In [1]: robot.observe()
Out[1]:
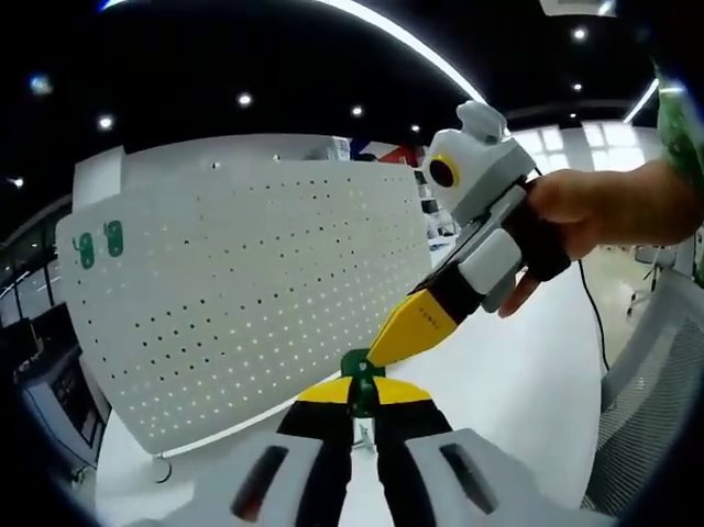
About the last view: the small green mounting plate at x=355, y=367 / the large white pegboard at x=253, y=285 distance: 22.8 centimeters
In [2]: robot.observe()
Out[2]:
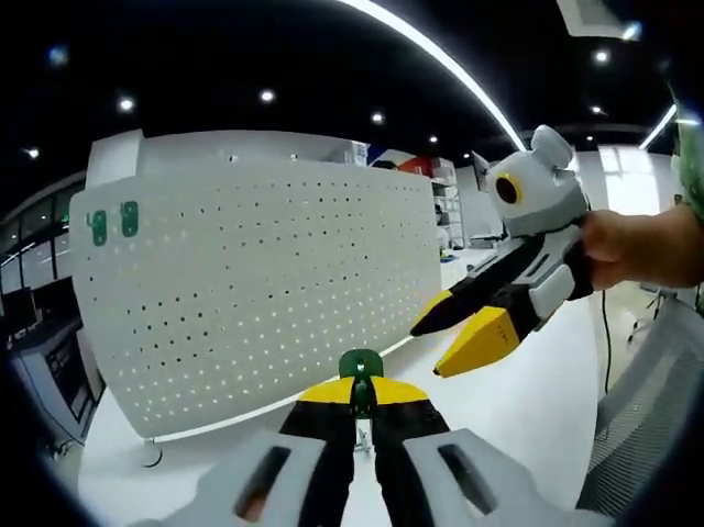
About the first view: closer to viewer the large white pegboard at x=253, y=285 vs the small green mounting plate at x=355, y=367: the small green mounting plate
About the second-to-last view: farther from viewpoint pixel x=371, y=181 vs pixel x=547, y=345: pixel x=371, y=181
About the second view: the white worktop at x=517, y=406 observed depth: 22.2 centimeters
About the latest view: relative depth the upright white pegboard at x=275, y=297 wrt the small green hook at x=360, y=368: 19.0 centimeters
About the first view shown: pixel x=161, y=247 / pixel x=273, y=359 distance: 22.1 centimeters
